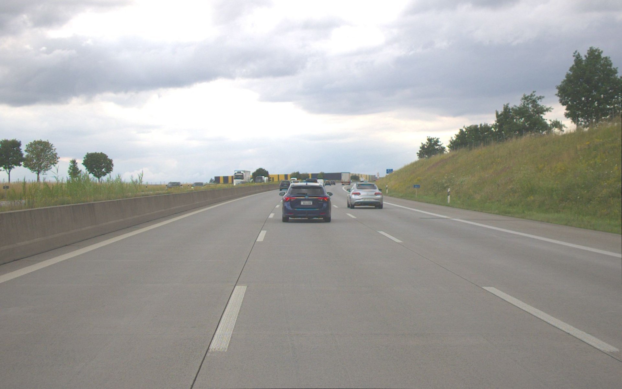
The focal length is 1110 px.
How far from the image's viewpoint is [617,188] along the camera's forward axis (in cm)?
4808

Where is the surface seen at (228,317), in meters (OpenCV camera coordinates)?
(-0.89, 1.39, 12.18)

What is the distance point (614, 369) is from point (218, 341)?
11.8 feet

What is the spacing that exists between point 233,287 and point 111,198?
713 inches

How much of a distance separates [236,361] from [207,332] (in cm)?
185

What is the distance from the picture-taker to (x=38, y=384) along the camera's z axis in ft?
26.8

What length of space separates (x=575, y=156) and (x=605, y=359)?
6315 cm

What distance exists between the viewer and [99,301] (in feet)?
45.1

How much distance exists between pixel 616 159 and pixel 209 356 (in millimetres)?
53796

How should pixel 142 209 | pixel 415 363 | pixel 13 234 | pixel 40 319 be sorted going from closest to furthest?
pixel 415 363 → pixel 40 319 → pixel 13 234 → pixel 142 209

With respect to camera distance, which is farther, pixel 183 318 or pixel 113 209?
pixel 113 209

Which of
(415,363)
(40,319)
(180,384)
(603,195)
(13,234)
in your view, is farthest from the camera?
(603,195)

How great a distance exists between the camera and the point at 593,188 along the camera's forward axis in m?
53.6

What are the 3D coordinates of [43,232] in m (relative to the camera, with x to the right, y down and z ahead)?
(-5.43, 0.84, 22.69)

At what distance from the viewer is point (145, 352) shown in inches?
386

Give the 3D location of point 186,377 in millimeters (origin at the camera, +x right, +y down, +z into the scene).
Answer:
(-945, 1430, 8541)

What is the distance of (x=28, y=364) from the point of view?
30.0 feet

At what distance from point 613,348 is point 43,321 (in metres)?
5.82

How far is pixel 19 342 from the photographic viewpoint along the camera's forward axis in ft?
33.8

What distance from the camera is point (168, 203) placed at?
45.2 m

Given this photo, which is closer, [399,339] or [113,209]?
[399,339]

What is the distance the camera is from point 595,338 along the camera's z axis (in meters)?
10.7
